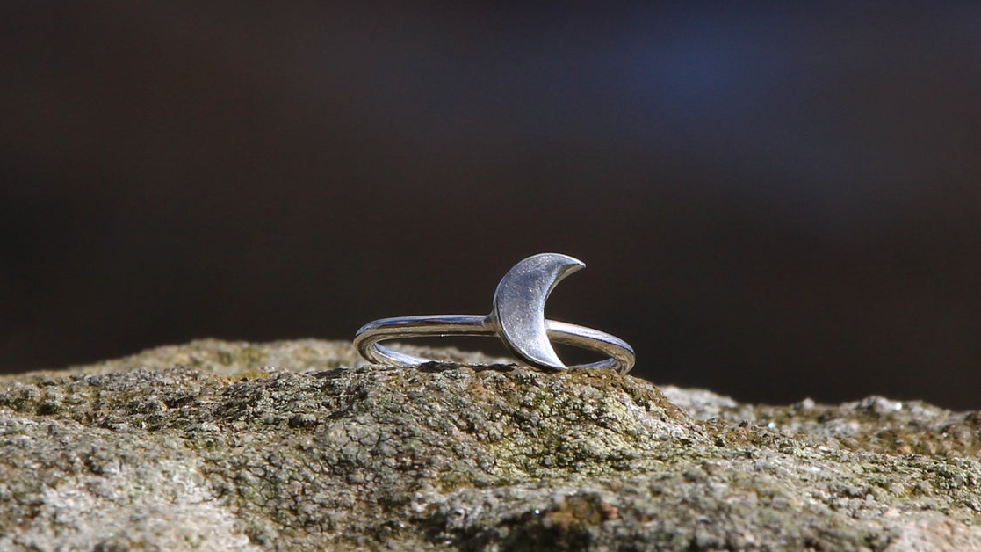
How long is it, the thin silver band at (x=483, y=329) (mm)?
19 millimetres
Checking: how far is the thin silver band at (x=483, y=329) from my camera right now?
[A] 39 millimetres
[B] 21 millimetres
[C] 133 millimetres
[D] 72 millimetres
C
